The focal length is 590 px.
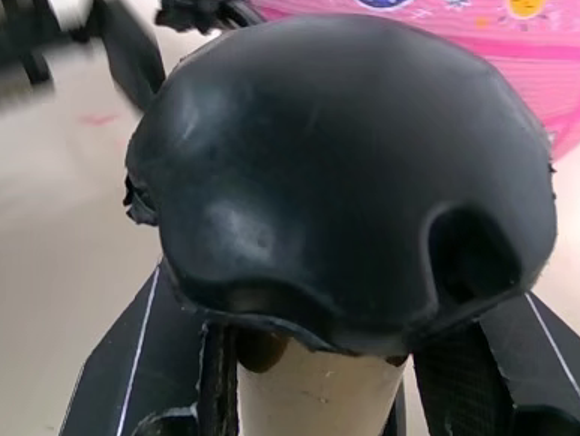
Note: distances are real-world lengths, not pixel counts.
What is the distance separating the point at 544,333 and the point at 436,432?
21 millimetres

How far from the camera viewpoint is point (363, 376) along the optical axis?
0.075 m

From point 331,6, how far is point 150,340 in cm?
15.8

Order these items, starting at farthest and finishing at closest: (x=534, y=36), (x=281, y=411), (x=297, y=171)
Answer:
(x=534, y=36), (x=281, y=411), (x=297, y=171)

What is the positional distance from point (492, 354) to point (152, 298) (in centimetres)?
4.0

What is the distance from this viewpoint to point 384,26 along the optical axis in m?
0.066

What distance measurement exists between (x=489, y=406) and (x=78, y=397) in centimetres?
4.5

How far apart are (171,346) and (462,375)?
1.37 inches

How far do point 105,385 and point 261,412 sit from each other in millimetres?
29

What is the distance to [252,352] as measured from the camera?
0.075 m

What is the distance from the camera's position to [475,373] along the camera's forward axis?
69 millimetres

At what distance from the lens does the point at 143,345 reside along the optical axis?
6.6 cm

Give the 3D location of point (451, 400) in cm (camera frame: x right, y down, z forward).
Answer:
(2.0, 2.3, 7.4)

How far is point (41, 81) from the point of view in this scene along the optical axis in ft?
0.763

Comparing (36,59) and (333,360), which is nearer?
(333,360)

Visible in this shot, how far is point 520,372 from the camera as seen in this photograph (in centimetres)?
6.5

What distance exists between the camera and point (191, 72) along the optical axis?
0.063 m

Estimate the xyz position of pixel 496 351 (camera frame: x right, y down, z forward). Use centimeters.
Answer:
(2.3, 1.5, 6.7)

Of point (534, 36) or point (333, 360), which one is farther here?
point (534, 36)

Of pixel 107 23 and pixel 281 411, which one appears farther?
pixel 107 23

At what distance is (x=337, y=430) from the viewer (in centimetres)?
8.3

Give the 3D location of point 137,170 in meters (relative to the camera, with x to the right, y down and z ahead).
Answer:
(-0.017, -0.005, 0.063)

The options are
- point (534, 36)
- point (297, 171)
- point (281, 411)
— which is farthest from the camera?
point (534, 36)
